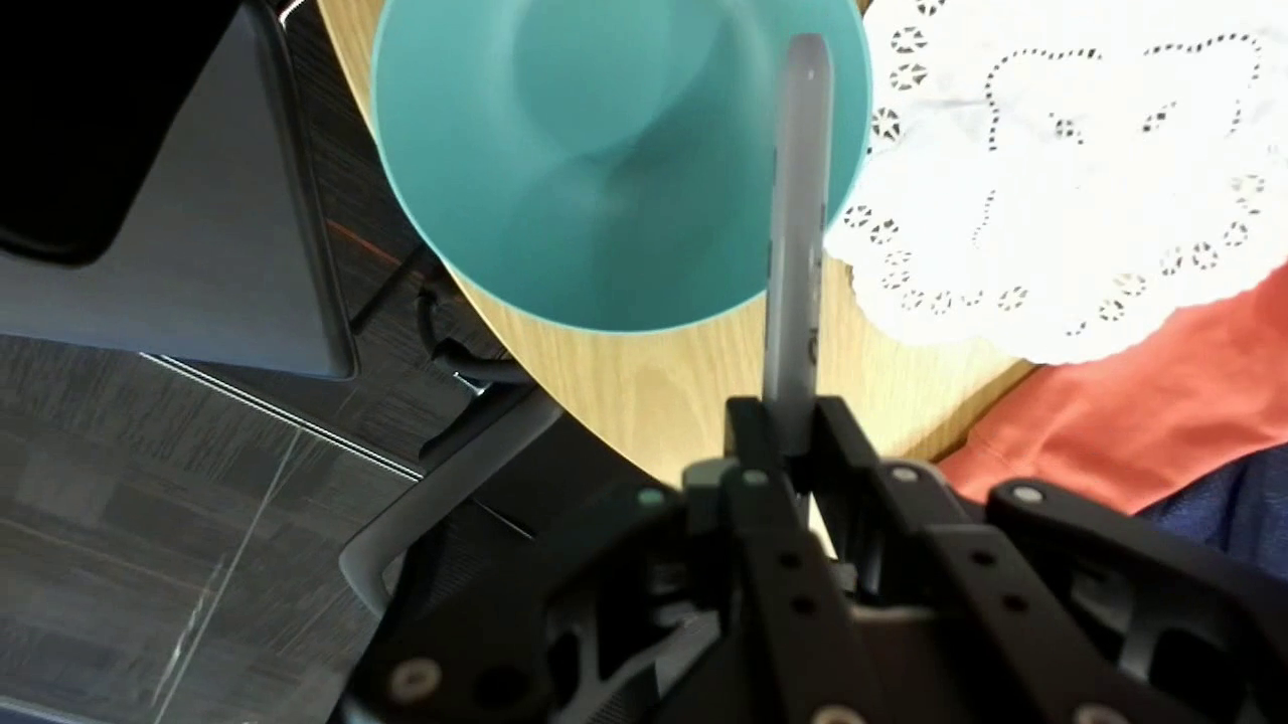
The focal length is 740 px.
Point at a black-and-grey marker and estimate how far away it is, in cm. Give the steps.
Position in the image: (800, 221)
Opposite edges: (771, 242), (822, 246)
Span in pixels = sqrt((822 - 771)^2 + (246 - 242)^2) = 51 px
Physical span: about 1.0 cm
Depth = focal length * physical span / span in pixels = 740 * 1.0 / 51 = 14.5 cm
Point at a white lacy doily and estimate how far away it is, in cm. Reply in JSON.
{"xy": [1087, 231], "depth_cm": 34.6}
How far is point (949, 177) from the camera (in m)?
0.327
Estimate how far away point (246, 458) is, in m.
1.437
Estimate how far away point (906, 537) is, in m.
0.107
